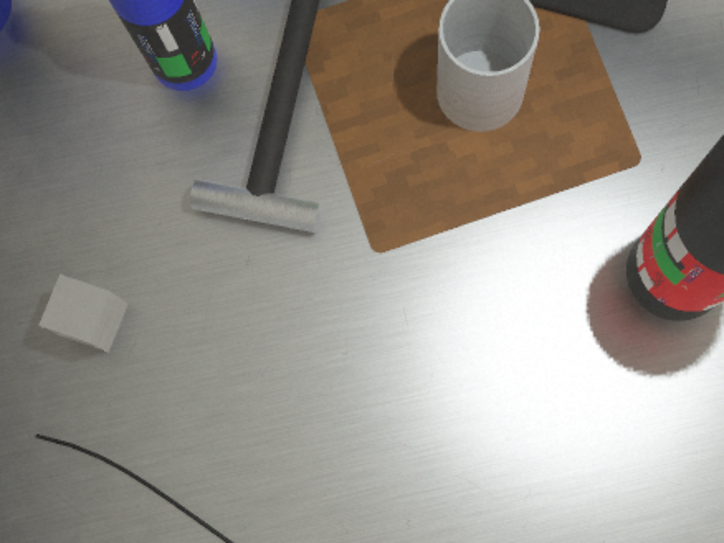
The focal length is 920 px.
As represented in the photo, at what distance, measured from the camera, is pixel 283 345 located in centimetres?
79.8

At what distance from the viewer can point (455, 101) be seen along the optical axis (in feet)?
2.61

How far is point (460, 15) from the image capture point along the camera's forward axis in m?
0.78

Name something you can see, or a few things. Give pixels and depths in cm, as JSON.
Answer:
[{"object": "block", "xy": [83, 312], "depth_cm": 76.9}, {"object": "hammer", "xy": [281, 96], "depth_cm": 82.9}]

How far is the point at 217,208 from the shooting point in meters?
0.81

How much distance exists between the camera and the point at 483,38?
830mm

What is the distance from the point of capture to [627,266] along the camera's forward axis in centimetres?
79.3

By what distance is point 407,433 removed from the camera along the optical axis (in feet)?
2.54

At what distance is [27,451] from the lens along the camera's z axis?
78.9 cm
